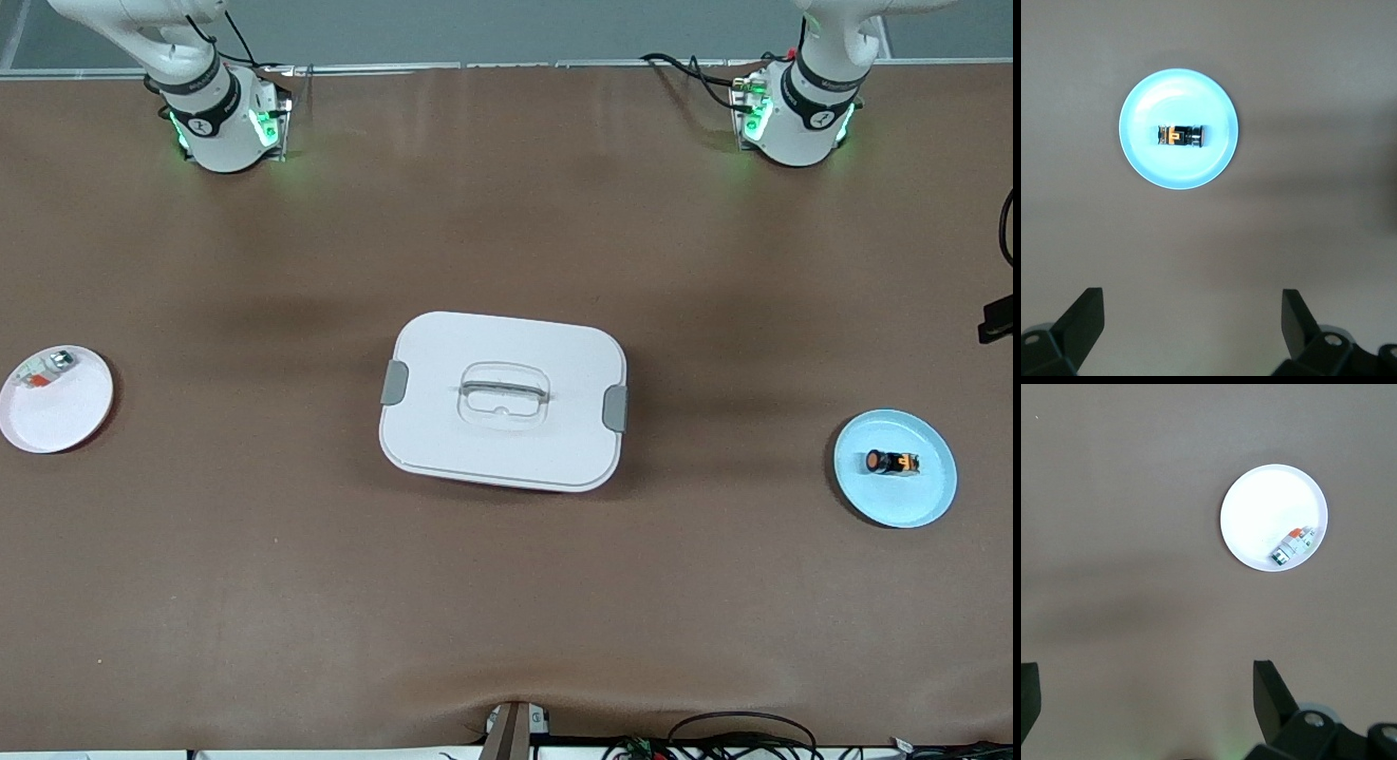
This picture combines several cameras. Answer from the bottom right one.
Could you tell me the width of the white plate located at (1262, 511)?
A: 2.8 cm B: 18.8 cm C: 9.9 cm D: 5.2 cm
B
